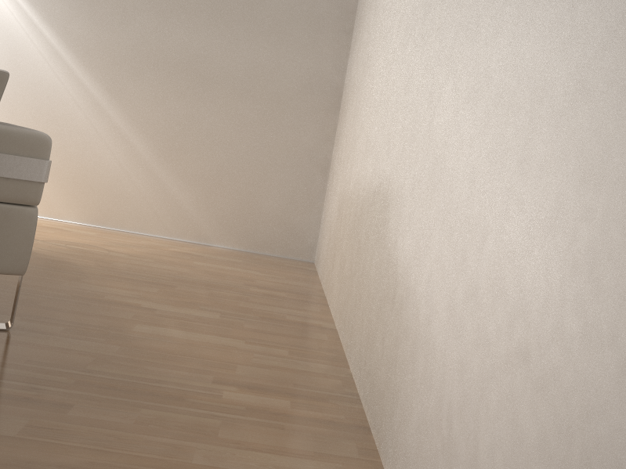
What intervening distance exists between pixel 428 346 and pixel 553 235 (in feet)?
1.81

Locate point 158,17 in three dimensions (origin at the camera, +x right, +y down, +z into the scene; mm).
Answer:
(-1035, -1440, 4436)

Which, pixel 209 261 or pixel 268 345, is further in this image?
pixel 209 261

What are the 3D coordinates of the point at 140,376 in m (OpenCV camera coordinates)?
(-0.45, 0.36, 1.86)

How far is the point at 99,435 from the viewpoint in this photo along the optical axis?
1.47 metres

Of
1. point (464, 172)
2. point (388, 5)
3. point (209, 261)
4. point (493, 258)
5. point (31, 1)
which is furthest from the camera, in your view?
point (31, 1)

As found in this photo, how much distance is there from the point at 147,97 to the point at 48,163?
2725mm

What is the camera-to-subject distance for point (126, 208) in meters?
4.55

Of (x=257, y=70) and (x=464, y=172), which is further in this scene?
(x=257, y=70)

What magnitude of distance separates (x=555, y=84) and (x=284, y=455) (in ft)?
3.32

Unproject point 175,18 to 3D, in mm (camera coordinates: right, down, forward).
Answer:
(-926, -1437, 4440)

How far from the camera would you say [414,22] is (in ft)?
6.64

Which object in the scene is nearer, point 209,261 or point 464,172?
point 464,172

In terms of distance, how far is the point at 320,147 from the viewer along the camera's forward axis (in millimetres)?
4572

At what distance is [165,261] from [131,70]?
150 centimetres

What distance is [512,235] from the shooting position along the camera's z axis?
0.94 metres

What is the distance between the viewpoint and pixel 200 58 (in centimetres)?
448

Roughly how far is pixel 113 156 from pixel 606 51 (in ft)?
13.6

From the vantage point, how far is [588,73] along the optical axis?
76 cm

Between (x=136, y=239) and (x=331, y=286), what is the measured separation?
63.1 inches

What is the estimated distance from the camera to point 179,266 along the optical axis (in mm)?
3610

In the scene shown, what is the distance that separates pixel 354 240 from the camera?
105 inches

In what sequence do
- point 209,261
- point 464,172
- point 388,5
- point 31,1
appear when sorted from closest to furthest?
point 464,172, point 388,5, point 209,261, point 31,1
